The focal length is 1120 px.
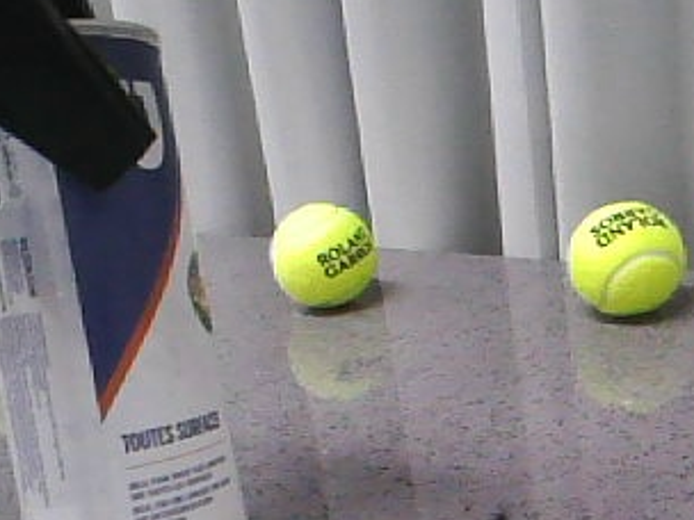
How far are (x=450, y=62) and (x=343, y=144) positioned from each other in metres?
0.123

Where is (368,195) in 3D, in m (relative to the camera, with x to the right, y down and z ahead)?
(0.017, -0.051, 0.882)

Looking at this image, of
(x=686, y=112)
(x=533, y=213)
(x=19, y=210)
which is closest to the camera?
(x=19, y=210)

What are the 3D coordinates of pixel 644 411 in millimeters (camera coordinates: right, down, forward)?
(142, 73, 525)

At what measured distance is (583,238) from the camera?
636mm

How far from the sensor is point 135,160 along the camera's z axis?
1.147 feet

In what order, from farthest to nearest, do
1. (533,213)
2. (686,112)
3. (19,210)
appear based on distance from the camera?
(533,213)
(686,112)
(19,210)

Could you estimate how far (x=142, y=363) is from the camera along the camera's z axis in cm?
36.2

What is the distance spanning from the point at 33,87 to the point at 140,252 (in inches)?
2.26

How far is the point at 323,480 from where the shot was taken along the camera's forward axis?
0.510 m

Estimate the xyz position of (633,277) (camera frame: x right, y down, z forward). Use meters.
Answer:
(0.160, 0.009, 0.615)

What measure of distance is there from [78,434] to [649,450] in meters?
0.255

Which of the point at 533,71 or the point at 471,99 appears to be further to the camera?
the point at 471,99

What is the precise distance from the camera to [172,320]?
36.6 centimetres

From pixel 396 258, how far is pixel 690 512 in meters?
0.411

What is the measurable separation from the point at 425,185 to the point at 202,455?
1.574 feet

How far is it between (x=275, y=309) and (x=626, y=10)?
0.296 metres

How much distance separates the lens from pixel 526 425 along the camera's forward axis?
1.743 feet

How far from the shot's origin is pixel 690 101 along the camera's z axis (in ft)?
2.305

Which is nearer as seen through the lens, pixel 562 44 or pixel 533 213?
pixel 562 44

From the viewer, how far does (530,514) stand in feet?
1.486

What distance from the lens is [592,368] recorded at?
58.4 cm

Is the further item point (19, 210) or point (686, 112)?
point (686, 112)
